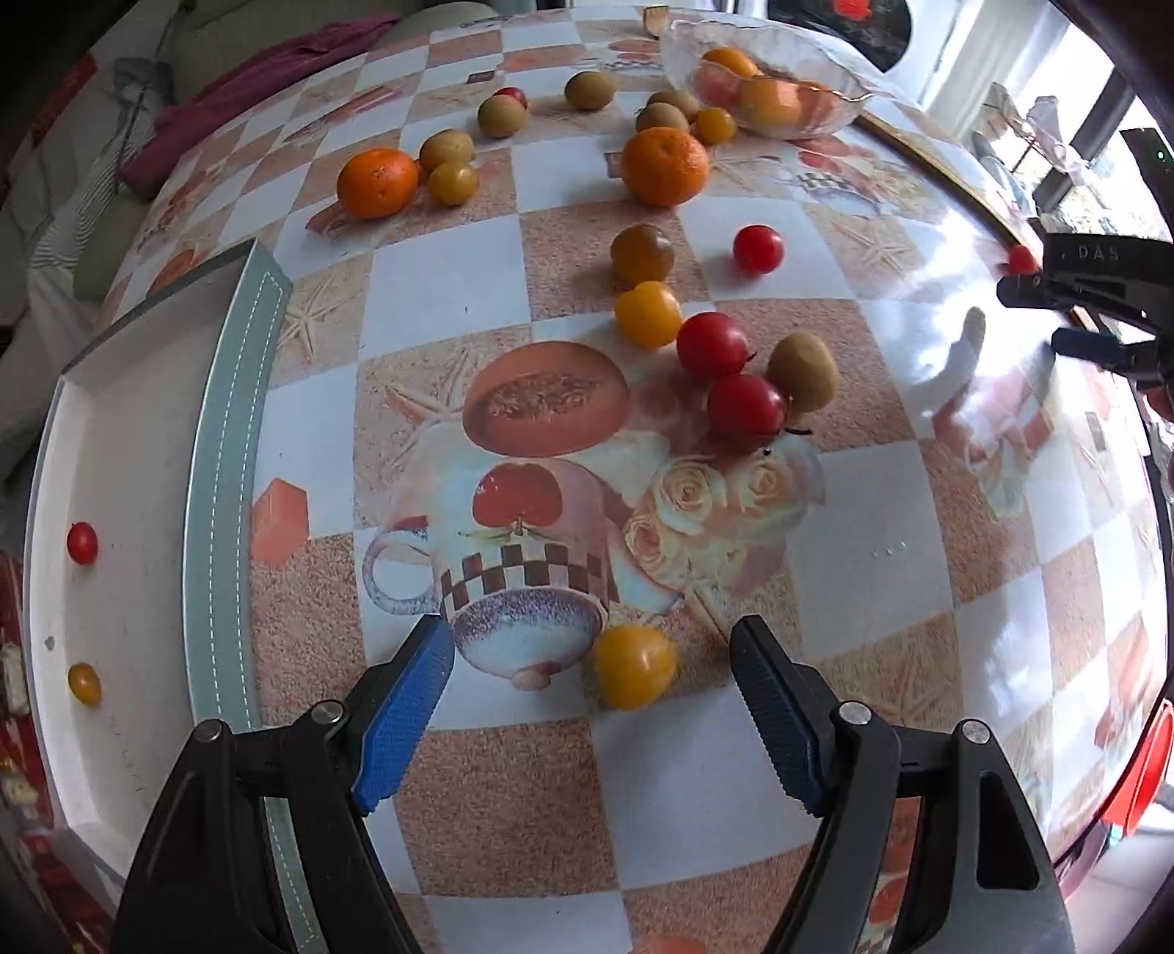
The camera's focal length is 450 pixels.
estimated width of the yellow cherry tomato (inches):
0.8
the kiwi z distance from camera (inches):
4.7
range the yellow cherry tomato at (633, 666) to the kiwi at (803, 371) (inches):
3.7
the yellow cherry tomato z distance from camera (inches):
4.1
